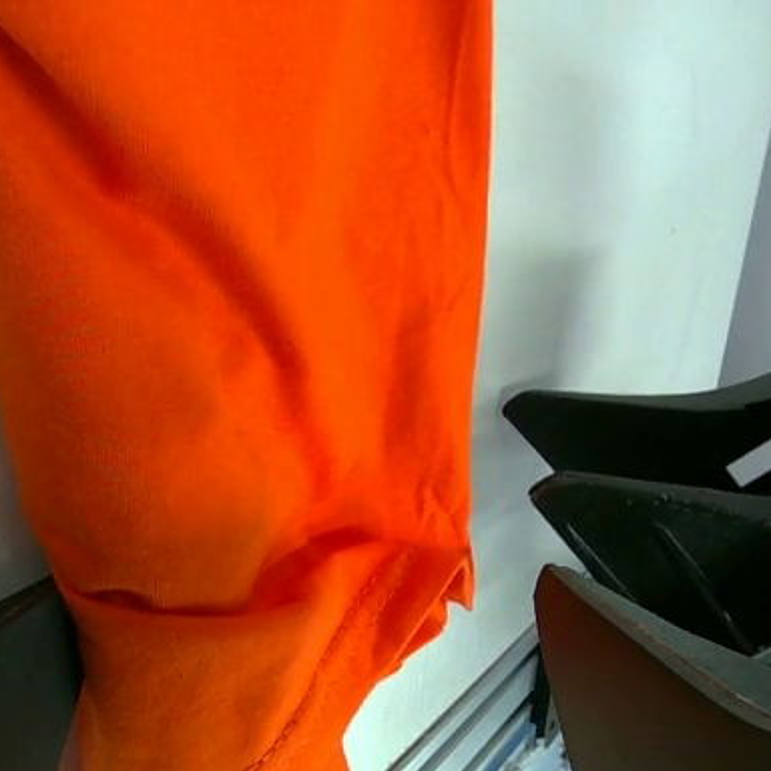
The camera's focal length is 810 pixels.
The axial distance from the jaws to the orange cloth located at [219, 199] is 1.5 in.
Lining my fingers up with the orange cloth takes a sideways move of 0.4 in left.
